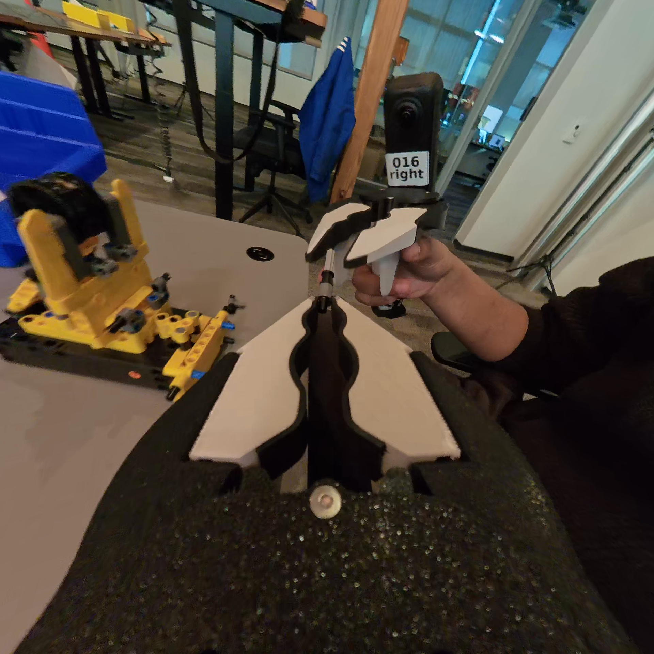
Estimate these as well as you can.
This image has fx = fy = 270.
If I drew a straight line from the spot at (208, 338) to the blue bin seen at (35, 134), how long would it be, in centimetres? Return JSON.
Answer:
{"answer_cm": 35.9}
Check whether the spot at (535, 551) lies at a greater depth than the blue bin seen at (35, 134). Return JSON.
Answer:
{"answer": false}
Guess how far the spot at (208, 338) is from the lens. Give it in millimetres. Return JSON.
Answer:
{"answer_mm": 191}
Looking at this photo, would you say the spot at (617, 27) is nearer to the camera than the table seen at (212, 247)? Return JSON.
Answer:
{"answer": false}
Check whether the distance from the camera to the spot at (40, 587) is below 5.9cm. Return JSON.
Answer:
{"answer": false}
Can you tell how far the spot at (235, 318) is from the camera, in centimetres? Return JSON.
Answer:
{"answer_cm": 25.7}
